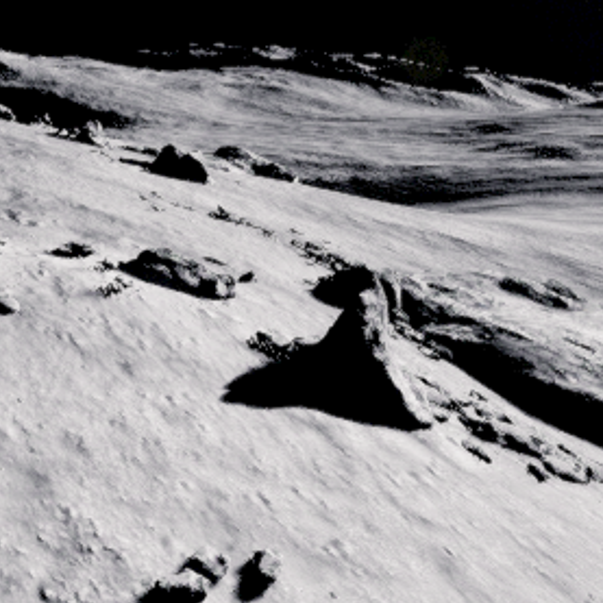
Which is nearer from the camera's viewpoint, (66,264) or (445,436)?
(445,436)

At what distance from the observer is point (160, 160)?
63.6 m

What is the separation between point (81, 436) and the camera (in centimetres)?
1218

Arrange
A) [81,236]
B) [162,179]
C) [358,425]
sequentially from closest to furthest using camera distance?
[358,425], [81,236], [162,179]

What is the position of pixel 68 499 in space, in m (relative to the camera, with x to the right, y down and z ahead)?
(-3.31, 2.70, 10.70)

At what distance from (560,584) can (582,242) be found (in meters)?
67.4

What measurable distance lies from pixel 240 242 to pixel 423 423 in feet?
73.2

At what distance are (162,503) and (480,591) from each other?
208 inches

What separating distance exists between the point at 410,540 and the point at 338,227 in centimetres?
4506

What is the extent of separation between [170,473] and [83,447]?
4.81 ft

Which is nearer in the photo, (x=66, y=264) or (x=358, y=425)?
(x=358, y=425)

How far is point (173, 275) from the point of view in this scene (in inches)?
848

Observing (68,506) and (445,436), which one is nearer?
(68,506)

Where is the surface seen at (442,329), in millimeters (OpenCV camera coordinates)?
(6216, 1027, 31319)

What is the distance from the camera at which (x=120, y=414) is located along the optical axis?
1322 centimetres

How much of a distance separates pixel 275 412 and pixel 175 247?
17145 millimetres

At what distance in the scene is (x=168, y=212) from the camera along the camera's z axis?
40.9m

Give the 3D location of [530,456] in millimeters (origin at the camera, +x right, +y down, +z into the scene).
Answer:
(6253, 4023, 20159)

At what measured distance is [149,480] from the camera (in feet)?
38.8

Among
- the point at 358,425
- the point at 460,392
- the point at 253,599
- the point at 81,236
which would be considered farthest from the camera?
the point at 81,236

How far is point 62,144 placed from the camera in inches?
2394

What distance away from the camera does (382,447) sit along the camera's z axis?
16.0 meters

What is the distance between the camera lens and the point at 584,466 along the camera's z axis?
68.2 ft
